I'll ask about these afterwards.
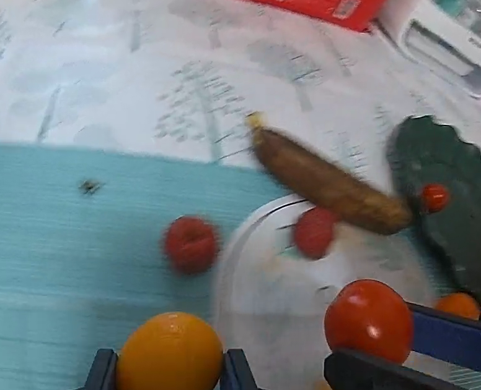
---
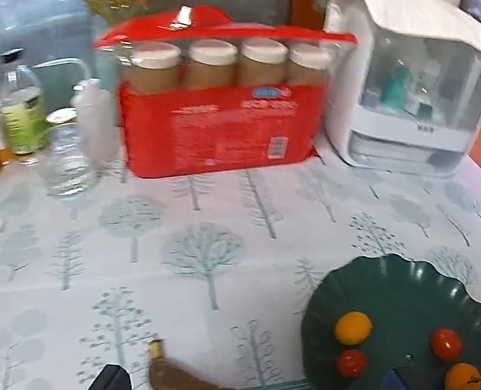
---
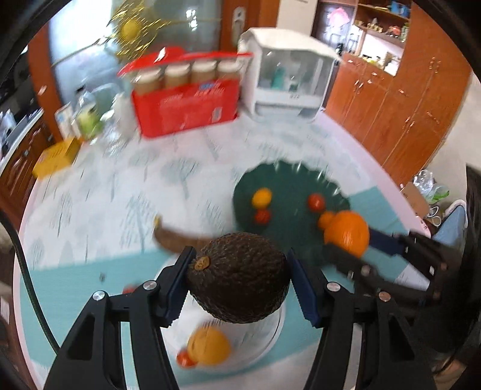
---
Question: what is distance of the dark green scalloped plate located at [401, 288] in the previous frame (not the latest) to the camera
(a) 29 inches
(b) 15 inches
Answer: b

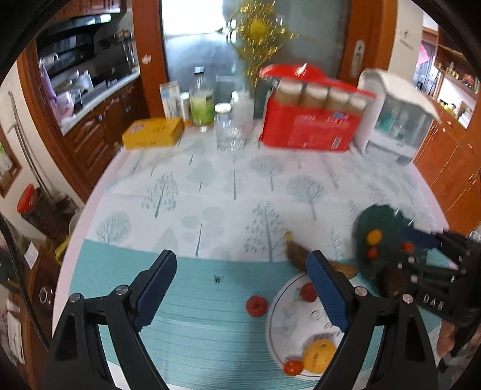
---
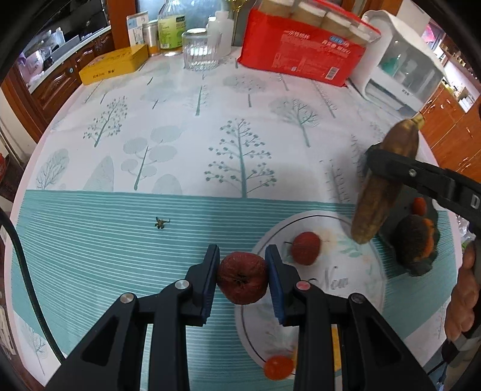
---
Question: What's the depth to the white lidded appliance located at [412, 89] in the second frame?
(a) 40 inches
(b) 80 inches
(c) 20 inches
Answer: c

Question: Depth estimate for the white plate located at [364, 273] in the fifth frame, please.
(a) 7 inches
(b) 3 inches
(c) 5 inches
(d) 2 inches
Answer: a

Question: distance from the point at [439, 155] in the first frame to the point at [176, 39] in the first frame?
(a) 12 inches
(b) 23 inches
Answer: a

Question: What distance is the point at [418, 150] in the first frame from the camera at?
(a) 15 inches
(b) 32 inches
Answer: a

